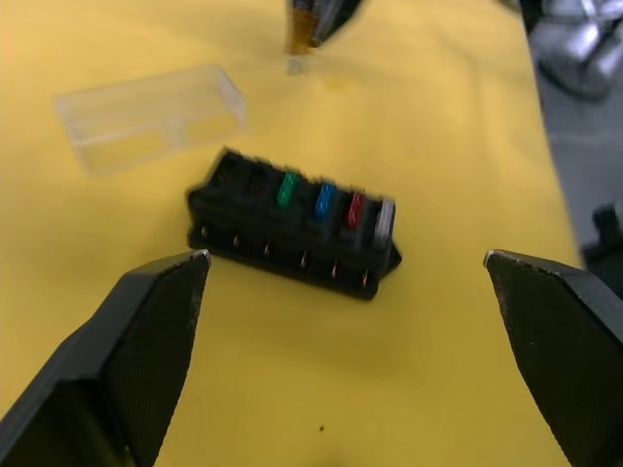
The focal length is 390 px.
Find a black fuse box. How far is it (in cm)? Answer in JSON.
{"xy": [316, 233], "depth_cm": 16.0}
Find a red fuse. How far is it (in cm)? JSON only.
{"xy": [353, 216], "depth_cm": 16.5}
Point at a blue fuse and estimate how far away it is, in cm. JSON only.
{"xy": [327, 189], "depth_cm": 17.0}
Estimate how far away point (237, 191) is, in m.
0.164
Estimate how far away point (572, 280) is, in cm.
7.1
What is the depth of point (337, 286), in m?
0.172
